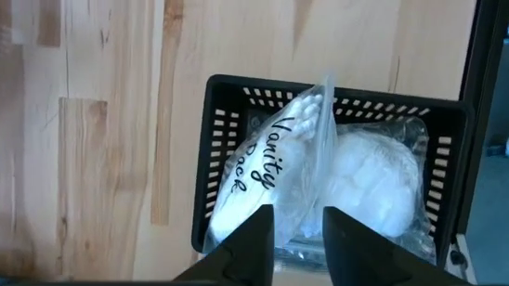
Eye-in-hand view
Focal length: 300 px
Query: Tell the distance of the fingers tips to the black basket at pixel <241, 97>. [inches] A rough figure will do.
Result: 4 inches.
Query: What three-part shift, in the hand's frame, reaches the white packet at pixel <277, 166> (inches)? A rough figure will do.
Result: Left 0 inches; up 0 inches; forward 2 inches.
